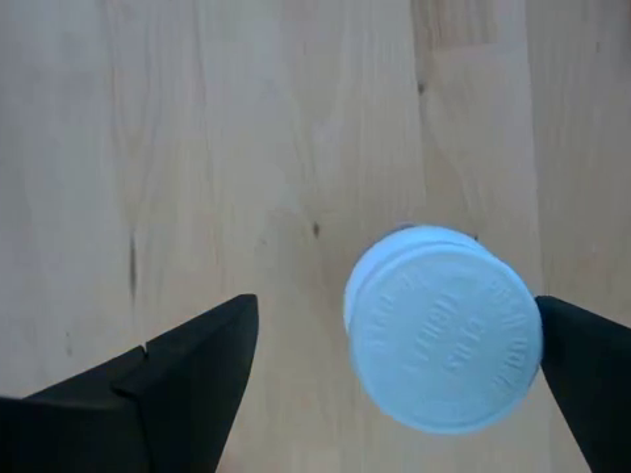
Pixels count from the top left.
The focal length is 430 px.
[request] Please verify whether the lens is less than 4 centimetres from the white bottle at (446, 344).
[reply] No.
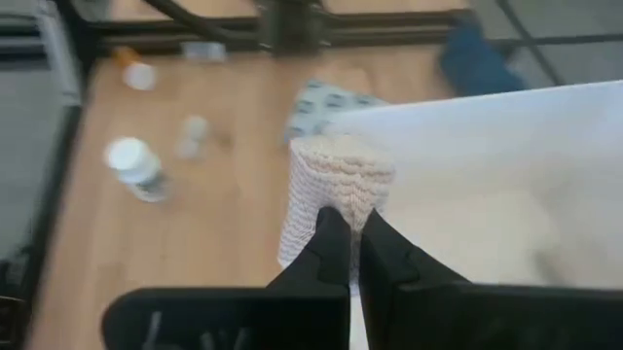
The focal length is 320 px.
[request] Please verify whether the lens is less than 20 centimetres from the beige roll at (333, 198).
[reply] Yes.
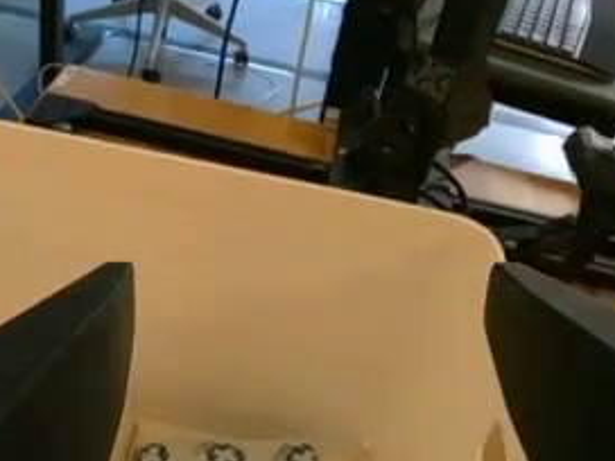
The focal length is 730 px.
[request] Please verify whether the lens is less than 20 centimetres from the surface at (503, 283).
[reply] Yes.
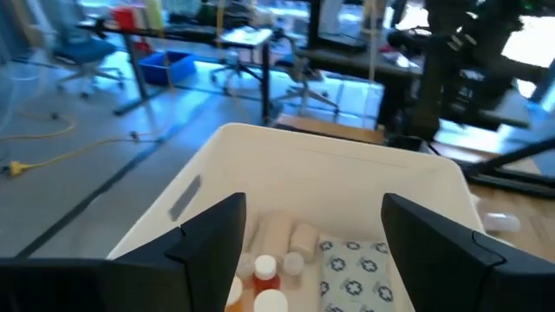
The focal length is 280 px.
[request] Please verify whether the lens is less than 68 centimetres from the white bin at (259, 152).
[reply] Yes.
